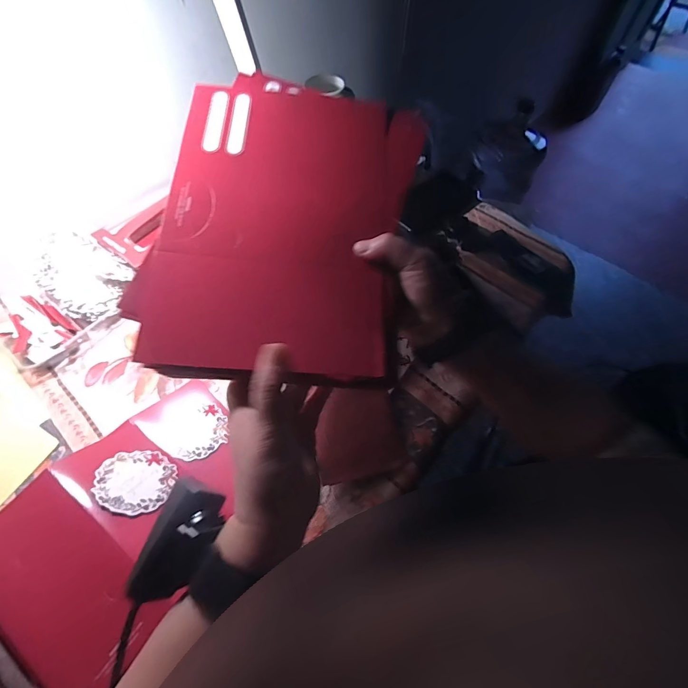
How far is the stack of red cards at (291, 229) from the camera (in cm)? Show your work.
Edge pixels: (244, 75), (244, 373)
Actual span ≈ 24.4 cm
Span in the image = 373 - 75 = 298 px
Focal length ≈ 360 px
Distance = focal length * actual span / span in the image = 360 * 24.4 / 298 = 29.5 cm
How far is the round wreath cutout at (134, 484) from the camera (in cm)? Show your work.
Edge pixels: (93, 479), (177, 479)
Actual span ≈ 8.1 cm
Span in the image = 177 - 93 = 84 px
Distance = focal length * actual span / span in the image = 360 * 8.1 / 84 = 34.7 cm
